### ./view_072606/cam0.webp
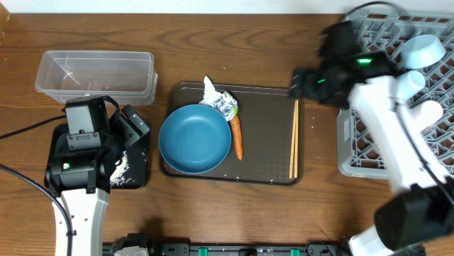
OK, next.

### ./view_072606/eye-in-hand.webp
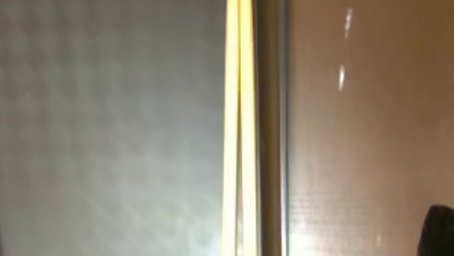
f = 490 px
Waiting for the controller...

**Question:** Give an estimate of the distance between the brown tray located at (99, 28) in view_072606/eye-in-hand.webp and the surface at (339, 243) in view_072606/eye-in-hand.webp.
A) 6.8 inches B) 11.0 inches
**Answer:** A) 6.8 inches

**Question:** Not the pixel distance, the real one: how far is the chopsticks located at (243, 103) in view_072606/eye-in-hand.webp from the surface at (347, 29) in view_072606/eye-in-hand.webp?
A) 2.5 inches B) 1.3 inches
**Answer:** A) 2.5 inches

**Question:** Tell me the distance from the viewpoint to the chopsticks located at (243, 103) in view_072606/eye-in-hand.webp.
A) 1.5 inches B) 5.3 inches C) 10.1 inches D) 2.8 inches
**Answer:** C) 10.1 inches

